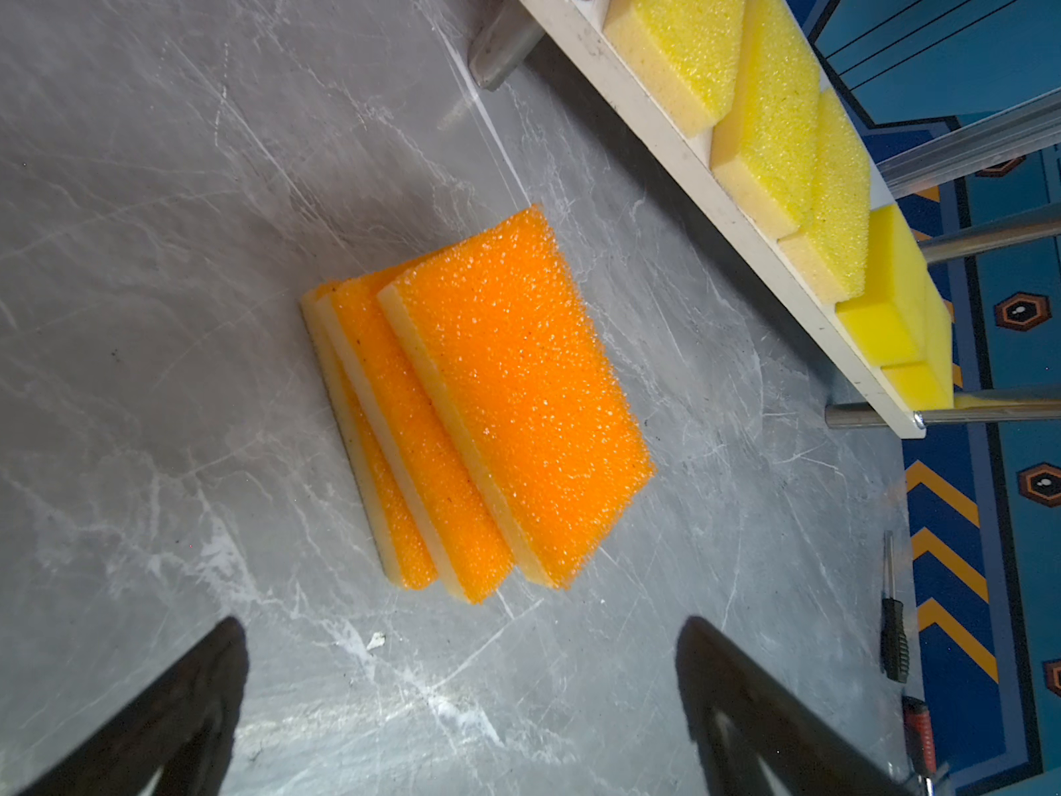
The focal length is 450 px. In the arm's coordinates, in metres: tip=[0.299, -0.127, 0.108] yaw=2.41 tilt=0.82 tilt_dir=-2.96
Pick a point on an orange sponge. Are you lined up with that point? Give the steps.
Orange sponge: at (398, 540)
Spot straight below the gripper: (322, 564)
Offset right in the image ≈ 0.023 m
Offset up in the image ≈ 0.009 m
Image right, in the arm's axes = (cos(yaw), sin(yaw)) = (cos(2.41), sin(2.41)) = (-0.744, 0.668)
Image up, in the arm's axes = (-sin(yaw), cos(yaw)) = (-0.668, -0.744)
Move = offset right × image right + offset up × image up = 0.023 × (-0.744, 0.668) + 0.009 × (-0.668, -0.744) = (-0.023, 0.009) m
Target = tip + move = (0.299, -0.127) + (-0.023, 0.009) = (0.276, -0.118) m
Distance to move = √((-0.023)² + 0.009²) = 0.025 m
Lined up (within 0.02 m)? 0.025 ≥ 0.02, so no
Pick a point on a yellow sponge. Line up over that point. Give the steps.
Yellow sponge: at (765, 136)
Spot straight below the gripper: (322, 564)
Offset right in the image ≈ 0.190 m
Offset up in the image ≈ 0.189 m
Image right, in the arm's axes = (cos(yaw), sin(yaw)) = (cos(2.41), sin(2.41)) = (-0.744, 0.668)
Image up, in the arm's axes = (-sin(yaw), cos(yaw)) = (-0.668, -0.744)
Move = offset right × image right + offset up × image up = 0.190 × (-0.744, 0.668) + 0.189 × (-0.668, -0.744) = (-0.268, -0.014) m
Target = tip + move = (0.299, -0.127) + (-0.268, -0.014) = (0.031, -0.141) m
Distance to move = √((-0.268)² + (-0.014)²) = 0.268 m
Already lined up (within 0.02 m)? 0.268 ≥ 0.02, so no
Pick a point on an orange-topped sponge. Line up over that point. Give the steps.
Orange-topped sponge: at (487, 313)
Spot straight below the gripper: (322, 564)
Offset right in the image ≈ 0.032 m
Offset up in the image ≈ 0.083 m
Image right, in the arm's axes = (cos(yaw), sin(yaw)) = (cos(2.41), sin(2.41)) = (-0.744, 0.668)
Image up, in the arm's axes = (-sin(yaw), cos(yaw)) = (-0.668, -0.744)
Move = offset right × image right + offset up × image up = 0.032 × (-0.744, 0.668) + 0.083 × (-0.668, -0.744) = (-0.079, -0.040) m
Target = tip + move = (0.299, -0.127) + (-0.079, -0.040) = (0.220, -0.167) m
Distance to move = √((-0.079)² + (-0.040)²) = 0.089 m
Already lined up (within 0.02 m)? 0.089 ≥ 0.02, so no
